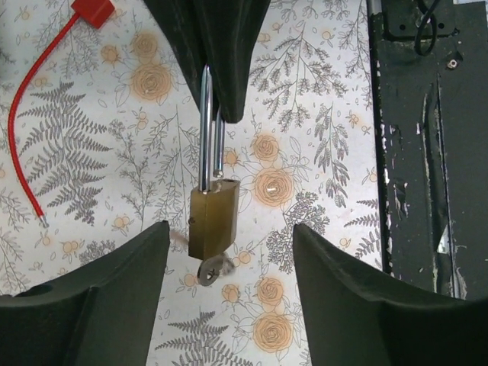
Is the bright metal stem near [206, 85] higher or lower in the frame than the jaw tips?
higher

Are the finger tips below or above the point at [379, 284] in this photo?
above

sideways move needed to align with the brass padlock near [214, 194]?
0.2in left

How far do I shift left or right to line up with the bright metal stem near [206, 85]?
0.3in left

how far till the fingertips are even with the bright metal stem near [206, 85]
0.7in

